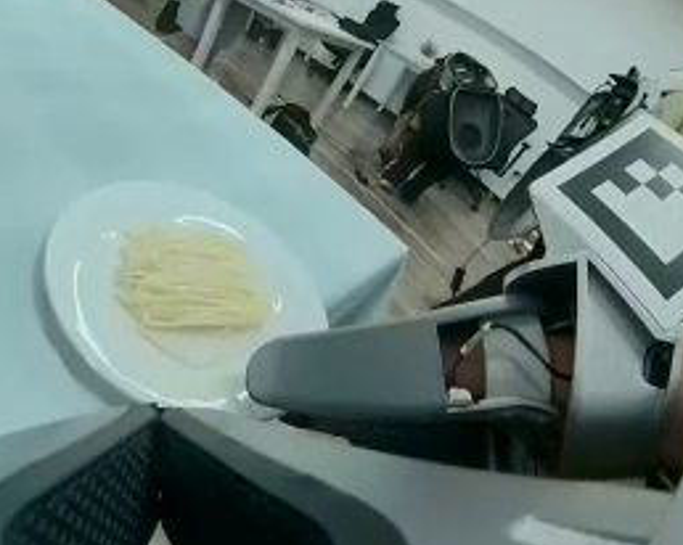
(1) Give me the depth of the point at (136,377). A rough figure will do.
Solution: The distance from the camera to the point at (136,377) is 14 cm.
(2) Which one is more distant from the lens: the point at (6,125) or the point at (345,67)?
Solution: From the camera's viewpoint, the farther of the point at (6,125) and the point at (345,67) is the point at (345,67).
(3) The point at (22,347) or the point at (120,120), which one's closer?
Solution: Looking at the point at (120,120) and the point at (22,347), the camera sits closer to the point at (22,347).
